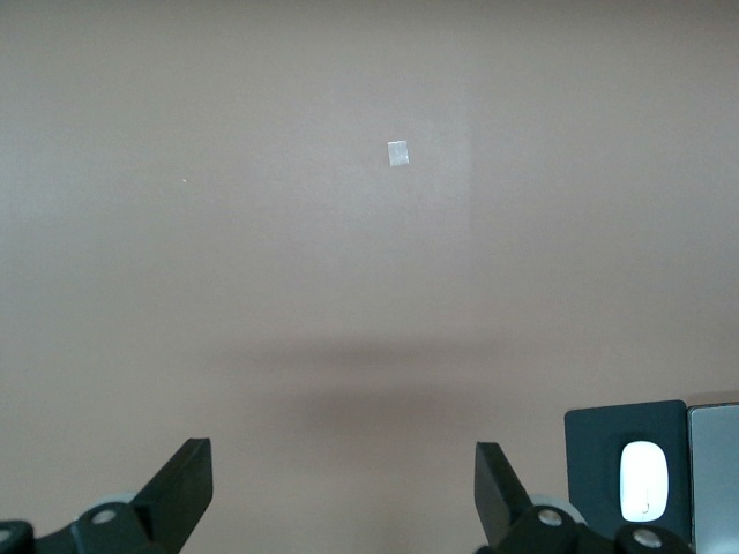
(1) What's the range from the camera to the mouse at (644, 480)? A rough figure will do.
Solution: About 579 mm.
(2) Based on this photo, what's the distance between point (38, 147) and the mouse at (644, 480)? A rough figure will do.
Solution: About 901 mm.
(3) Along the viewing direction, how far away is point (82, 375)? A rough figure will do.
Solution: About 603 mm.
(4) how far apart point (82, 375) and point (209, 477)
A rough figure will do.
Solution: About 565 mm.
(5) Pick the farther one: point (209, 477) or point (438, 248).
Solution: Point (438, 248).
